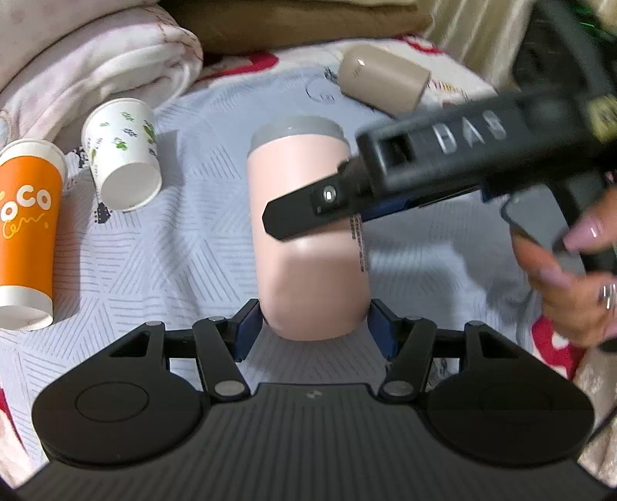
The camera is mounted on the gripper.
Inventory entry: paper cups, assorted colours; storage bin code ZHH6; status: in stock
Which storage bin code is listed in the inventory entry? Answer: Bin code ZHH6
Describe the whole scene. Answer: Several cups, including an orange one, a white leaf-print one and a pink one, are on or above a grey patterned cloth. Black gripper jaws close in on the pink cup from below, while a hand on the right is beside a dark device that reaches across the view. Folded fabric lies along the top, and a red-patterned cloth shows around the edges.
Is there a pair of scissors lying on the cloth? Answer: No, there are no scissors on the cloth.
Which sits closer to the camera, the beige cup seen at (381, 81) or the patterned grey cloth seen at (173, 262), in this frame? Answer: The nearer one is the patterned grey cloth.
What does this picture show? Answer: It shows a black gripper around a pink cup over a grey patterned cloth, with other cups nearby and a hand and dark device on the right.
